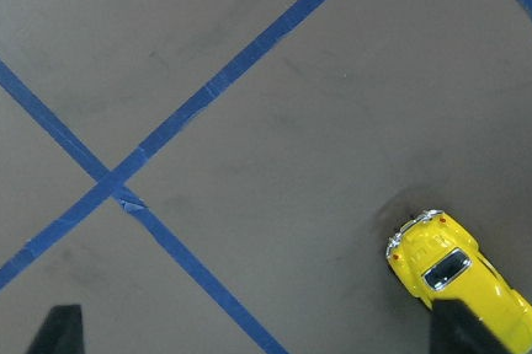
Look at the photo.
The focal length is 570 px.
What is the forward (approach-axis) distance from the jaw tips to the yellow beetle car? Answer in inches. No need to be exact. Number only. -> 6
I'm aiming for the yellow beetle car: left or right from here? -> right
